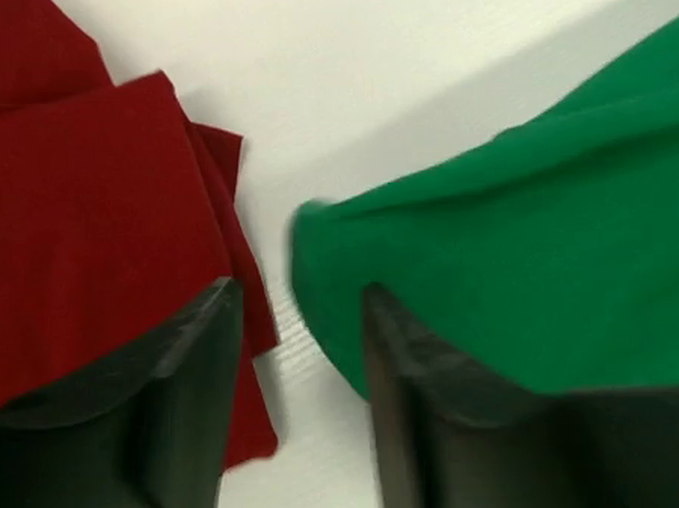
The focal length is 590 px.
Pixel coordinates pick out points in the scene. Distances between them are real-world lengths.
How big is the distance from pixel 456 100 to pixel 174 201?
0.152m

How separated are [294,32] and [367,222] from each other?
12.2 cm

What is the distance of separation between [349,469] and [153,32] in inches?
9.99

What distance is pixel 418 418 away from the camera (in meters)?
0.071

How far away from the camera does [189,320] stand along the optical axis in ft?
0.369

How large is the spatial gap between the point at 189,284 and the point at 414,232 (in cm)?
10.2

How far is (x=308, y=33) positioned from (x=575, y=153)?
6.00 inches

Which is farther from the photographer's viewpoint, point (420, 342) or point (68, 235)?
point (68, 235)

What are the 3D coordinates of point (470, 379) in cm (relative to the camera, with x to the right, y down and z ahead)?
(1.9, 1.8, 8.6)

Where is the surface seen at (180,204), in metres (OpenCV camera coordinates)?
(-0.070, -0.022, 0.256)

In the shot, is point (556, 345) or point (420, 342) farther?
point (556, 345)

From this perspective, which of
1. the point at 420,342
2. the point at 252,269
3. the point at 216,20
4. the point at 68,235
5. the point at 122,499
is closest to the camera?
the point at 122,499

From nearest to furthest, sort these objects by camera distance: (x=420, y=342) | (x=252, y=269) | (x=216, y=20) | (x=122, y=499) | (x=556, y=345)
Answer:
(x=122, y=499) → (x=420, y=342) → (x=556, y=345) → (x=252, y=269) → (x=216, y=20)

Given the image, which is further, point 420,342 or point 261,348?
point 261,348

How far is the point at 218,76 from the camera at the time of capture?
31.3 cm

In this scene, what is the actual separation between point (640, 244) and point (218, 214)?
0.193 metres

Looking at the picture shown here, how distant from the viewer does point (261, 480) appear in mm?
295

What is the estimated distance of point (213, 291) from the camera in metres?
0.136

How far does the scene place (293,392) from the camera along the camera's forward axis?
297 millimetres

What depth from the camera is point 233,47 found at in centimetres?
31.4

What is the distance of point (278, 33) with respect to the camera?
0.313m

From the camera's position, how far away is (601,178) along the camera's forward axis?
26.4 centimetres

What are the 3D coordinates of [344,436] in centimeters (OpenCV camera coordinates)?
(0.2, 8.9, 29.4)
